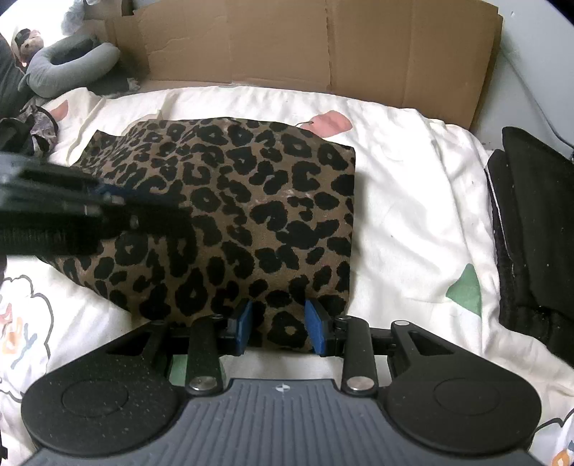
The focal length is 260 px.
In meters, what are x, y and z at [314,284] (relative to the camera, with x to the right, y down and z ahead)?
(0.019, 0.027, 0.166)

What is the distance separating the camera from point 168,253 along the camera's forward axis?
0.162 metres

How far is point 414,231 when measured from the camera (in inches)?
7.91

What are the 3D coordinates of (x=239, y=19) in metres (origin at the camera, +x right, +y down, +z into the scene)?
(-0.077, -0.391, 0.345)

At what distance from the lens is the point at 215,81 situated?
1.565 ft

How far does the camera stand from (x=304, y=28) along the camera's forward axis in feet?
1.031

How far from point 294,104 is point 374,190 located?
0.657ft

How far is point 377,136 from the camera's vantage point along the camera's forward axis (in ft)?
0.941

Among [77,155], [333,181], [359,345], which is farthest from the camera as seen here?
[77,155]

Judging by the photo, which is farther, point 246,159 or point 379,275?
point 246,159

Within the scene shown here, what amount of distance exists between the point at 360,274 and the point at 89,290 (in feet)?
0.684

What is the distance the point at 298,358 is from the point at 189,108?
1.243ft

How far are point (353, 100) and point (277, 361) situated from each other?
1.179 feet

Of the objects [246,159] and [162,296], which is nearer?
[162,296]

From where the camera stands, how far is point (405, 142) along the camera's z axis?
0.268 m

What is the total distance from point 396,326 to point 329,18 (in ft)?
1.323

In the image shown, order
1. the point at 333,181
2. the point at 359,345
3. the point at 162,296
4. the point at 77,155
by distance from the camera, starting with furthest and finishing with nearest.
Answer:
the point at 77,155 → the point at 333,181 → the point at 162,296 → the point at 359,345

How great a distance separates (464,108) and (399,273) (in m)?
0.297

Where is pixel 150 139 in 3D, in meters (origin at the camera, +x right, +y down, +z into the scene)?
(-0.138, -0.107, 0.241)

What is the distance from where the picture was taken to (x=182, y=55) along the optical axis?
1.484 ft

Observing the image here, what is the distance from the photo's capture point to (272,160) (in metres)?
0.221

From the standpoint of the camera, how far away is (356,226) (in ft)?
0.689
